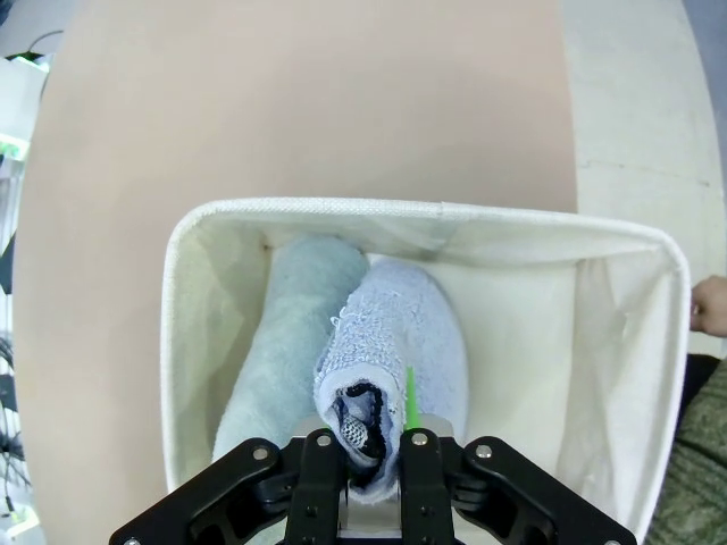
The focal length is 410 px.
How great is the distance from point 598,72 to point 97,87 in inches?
59.92

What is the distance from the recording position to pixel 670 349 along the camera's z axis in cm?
19.1

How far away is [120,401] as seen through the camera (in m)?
0.344

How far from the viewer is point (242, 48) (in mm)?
346

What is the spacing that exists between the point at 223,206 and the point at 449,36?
27.2 cm

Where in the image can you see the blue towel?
[392,346]

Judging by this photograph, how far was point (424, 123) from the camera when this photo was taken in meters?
0.328

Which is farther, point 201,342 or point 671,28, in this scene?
point 671,28

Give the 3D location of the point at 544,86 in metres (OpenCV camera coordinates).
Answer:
(0.158, -0.175, 0.320)

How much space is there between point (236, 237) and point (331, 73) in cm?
18.2

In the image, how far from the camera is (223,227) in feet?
0.748

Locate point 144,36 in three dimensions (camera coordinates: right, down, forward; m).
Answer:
(-0.251, -0.274, 0.357)

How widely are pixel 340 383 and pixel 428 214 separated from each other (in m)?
0.100

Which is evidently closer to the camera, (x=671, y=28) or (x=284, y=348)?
(x=284, y=348)

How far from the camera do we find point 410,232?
0.227 metres

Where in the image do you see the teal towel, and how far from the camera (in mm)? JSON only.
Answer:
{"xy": [285, 342], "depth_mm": 238}

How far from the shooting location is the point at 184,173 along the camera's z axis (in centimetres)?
34.5

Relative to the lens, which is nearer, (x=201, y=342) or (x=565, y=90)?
(x=201, y=342)

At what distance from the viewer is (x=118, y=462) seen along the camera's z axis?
13.51 inches
